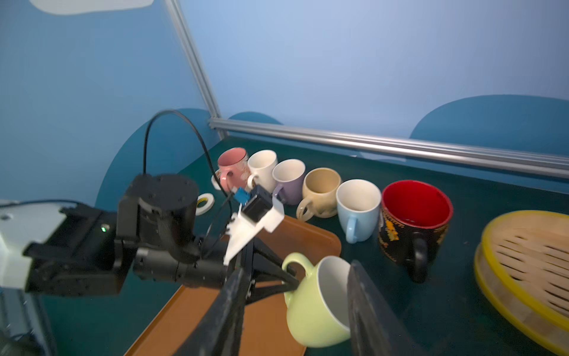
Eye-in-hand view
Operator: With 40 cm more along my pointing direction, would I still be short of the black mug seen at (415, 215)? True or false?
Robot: false
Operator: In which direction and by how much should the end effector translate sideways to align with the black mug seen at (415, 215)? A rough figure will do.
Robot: Estimate: 0.26 m right.
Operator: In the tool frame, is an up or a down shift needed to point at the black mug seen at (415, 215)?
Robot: Move the gripper down.
